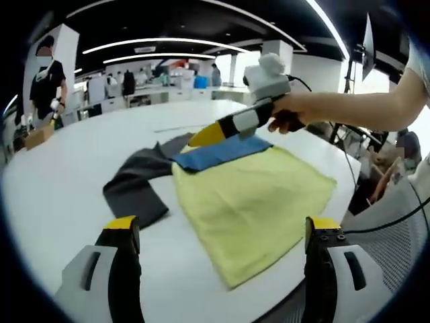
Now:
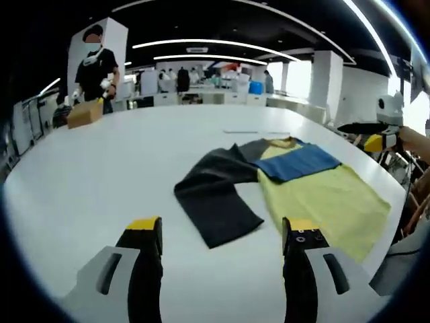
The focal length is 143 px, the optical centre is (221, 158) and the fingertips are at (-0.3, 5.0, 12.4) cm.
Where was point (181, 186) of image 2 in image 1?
[108, 186]
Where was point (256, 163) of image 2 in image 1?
[174, 158]
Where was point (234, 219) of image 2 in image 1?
[146, 210]
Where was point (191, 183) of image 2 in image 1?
[115, 182]
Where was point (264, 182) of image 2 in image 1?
[177, 173]
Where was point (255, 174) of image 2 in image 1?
[170, 168]
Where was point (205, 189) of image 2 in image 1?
[126, 186]
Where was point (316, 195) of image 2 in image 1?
[234, 180]
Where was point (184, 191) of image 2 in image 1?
[110, 190]
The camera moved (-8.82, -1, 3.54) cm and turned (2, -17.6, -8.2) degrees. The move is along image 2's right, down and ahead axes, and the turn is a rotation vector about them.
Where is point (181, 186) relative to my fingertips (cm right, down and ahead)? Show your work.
Match in image 1: (108, 186)
Lens distortion: too large to triangulate
Estimated depth ≈ 23.7 cm
Right of the camera ≈ -6.9 cm
Down from the camera ≈ 4.8 cm
Offset = (right, down, depth) - fingertips = (-6.9, 4.8, 23.7) - (-0.3, 5.0, 12.4) = (-6.6, -0.2, 11.3) cm
Between the fingers? no
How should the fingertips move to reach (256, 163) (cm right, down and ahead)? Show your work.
Match in image 1: (174, 158)
Lens distortion: too large to triangulate
Estimated depth ≈ 31.8 cm
Right of the camera ≈ 8.1 cm
Down from the camera ≈ 1.2 cm
Offset = (right, down, depth) - fingertips = (8.1, 1.2, 31.8) - (-0.3, 5.0, 12.4) = (8.4, -3.8, 19.4) cm
Between the fingers? no
